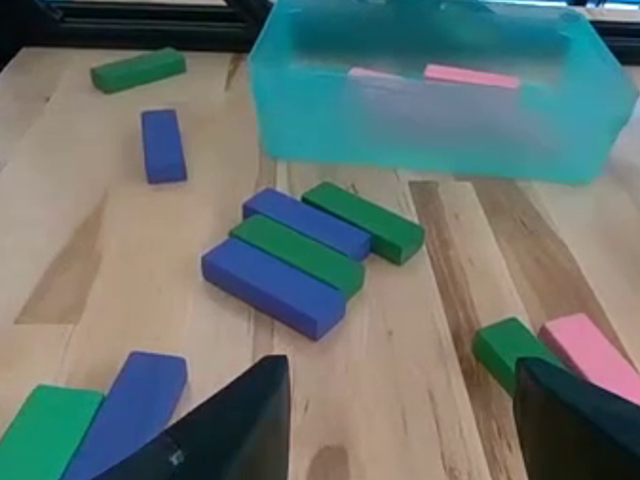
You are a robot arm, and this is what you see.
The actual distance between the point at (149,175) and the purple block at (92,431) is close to 204 mm.
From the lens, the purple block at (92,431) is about 237 mm away.
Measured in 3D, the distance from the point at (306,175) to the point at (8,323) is 201 mm.
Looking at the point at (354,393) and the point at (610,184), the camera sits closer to the point at (354,393).
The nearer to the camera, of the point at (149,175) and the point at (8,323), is the point at (8,323).
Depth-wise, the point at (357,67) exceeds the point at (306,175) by 127 mm.
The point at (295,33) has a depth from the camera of 532 mm.
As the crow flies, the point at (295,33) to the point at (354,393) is 356 mm.
